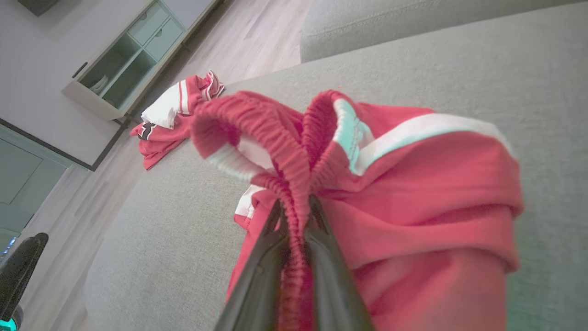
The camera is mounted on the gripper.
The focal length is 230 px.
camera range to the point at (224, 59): 163.6 centimeters
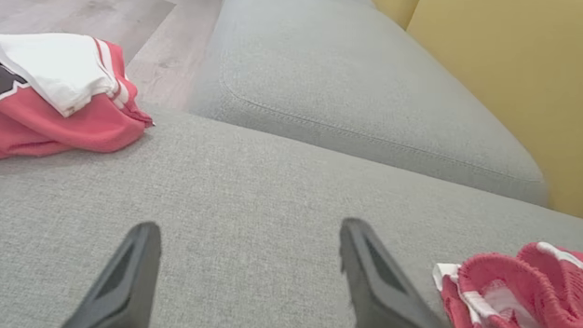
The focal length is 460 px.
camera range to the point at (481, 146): 71.4 centimeters
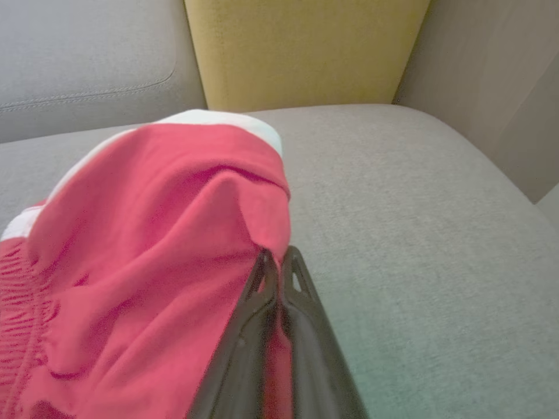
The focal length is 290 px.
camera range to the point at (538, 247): 22.2 centimeters
